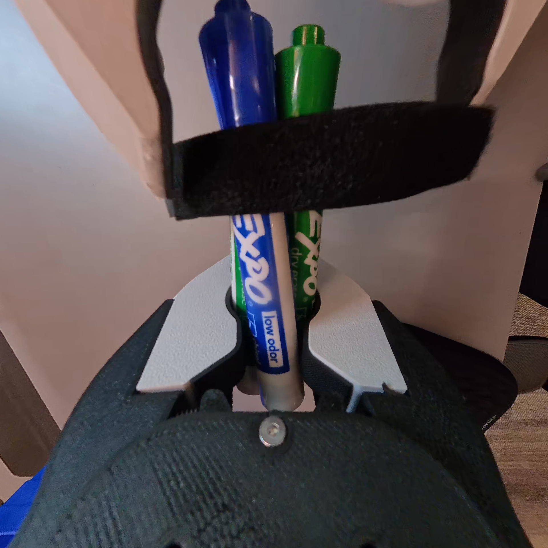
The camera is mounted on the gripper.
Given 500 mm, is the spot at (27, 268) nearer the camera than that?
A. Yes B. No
A

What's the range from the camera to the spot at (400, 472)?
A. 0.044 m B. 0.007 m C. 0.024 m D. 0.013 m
A

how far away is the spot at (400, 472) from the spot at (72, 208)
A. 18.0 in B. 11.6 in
B

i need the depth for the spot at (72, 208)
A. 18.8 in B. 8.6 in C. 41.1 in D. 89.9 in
B

